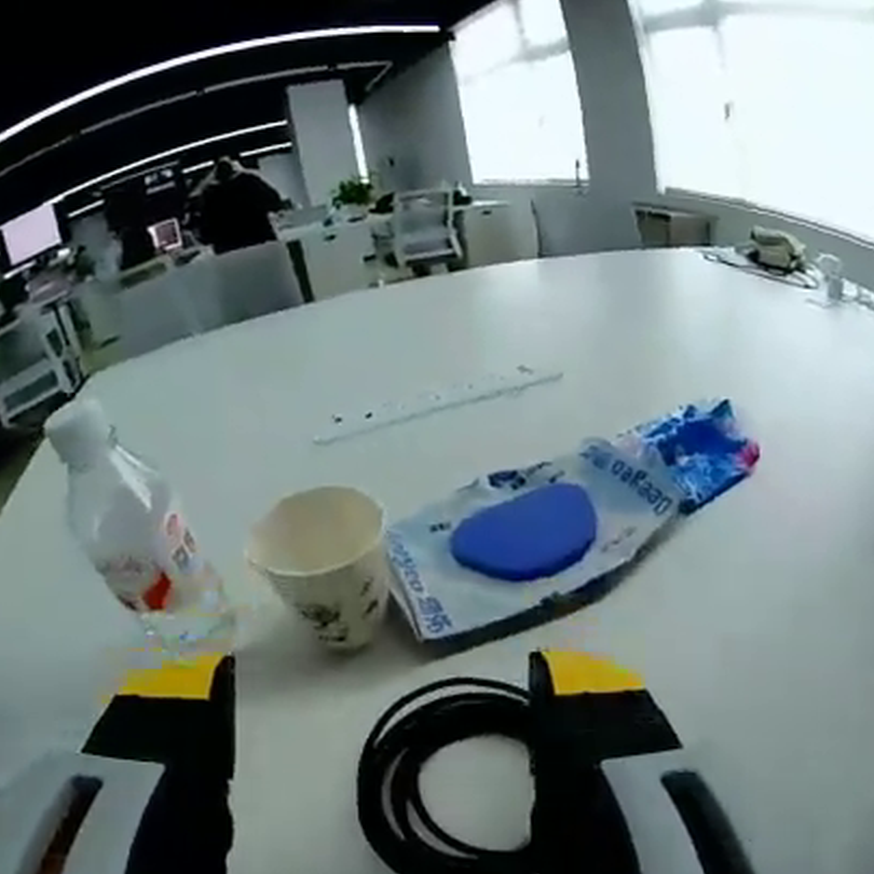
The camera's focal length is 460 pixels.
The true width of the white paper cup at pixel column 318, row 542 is 8 cm.
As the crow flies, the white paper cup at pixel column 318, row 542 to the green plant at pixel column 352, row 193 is 364 cm.
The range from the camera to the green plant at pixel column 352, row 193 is 319 cm.
